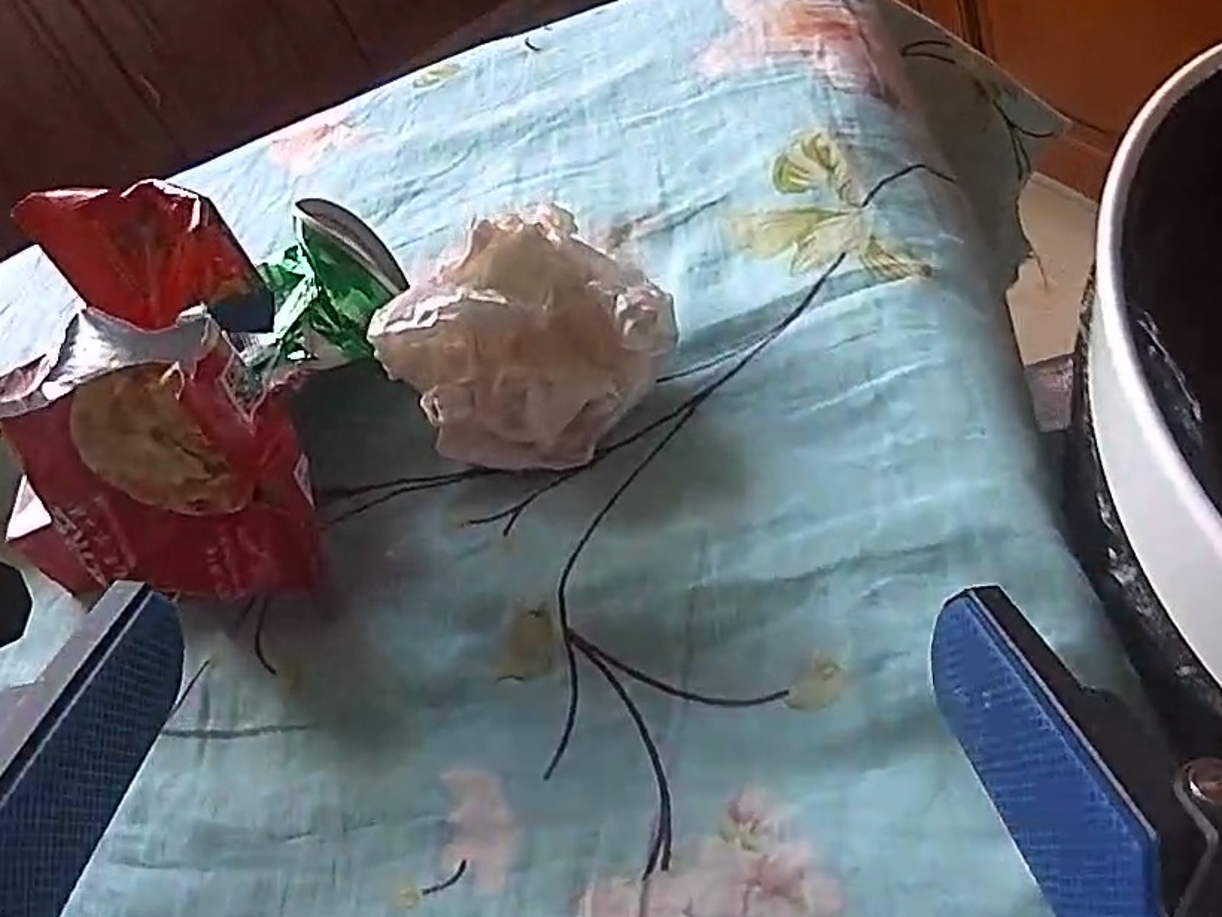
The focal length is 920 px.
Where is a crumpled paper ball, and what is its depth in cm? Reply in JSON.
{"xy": [529, 348], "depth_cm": 18.6}
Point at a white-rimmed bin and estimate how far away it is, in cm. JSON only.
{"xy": [1178, 497], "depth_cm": 11.0}
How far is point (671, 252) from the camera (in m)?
0.239
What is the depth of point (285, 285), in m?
0.244
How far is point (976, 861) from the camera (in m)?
0.111
